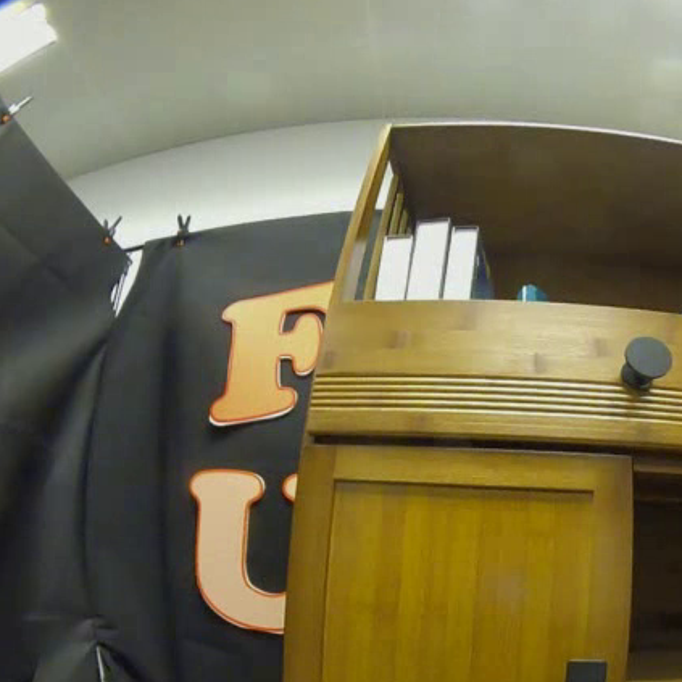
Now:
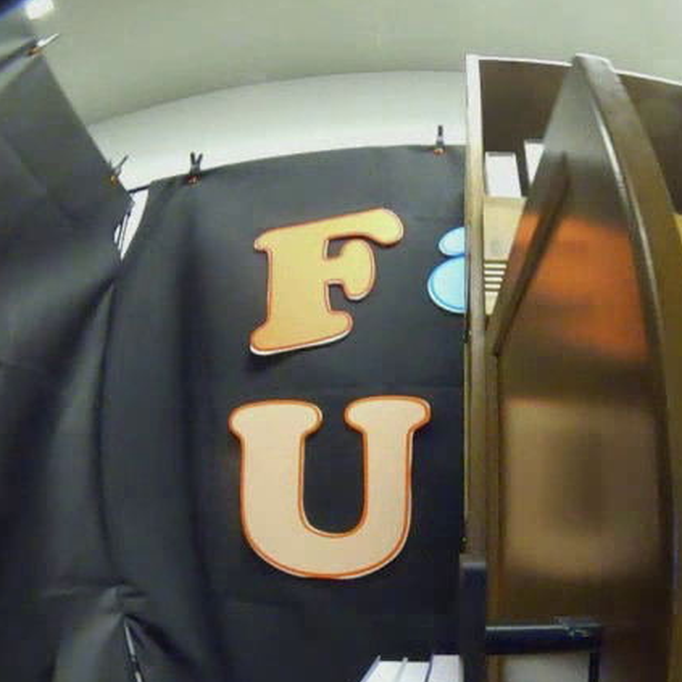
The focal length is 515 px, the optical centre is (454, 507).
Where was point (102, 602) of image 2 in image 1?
[78, 630]
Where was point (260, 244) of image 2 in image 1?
[227, 315]
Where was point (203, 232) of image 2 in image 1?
[185, 298]
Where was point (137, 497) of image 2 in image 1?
[114, 543]
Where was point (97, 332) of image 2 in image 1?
[88, 392]
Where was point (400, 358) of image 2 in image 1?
hidden
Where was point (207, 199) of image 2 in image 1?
[190, 263]
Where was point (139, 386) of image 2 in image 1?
[120, 445]
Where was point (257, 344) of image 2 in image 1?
[214, 415]
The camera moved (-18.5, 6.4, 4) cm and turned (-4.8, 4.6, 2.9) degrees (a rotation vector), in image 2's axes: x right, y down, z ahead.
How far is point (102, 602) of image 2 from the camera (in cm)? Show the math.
Match in image 1: (78, 630)
Lens distortion: too large to triangulate
Depth by eye ≈ 67.8 cm
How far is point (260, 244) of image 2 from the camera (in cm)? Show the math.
Match in image 1: (227, 315)
Lens distortion: too large to triangulate
Depth by eye ≈ 78.4 cm
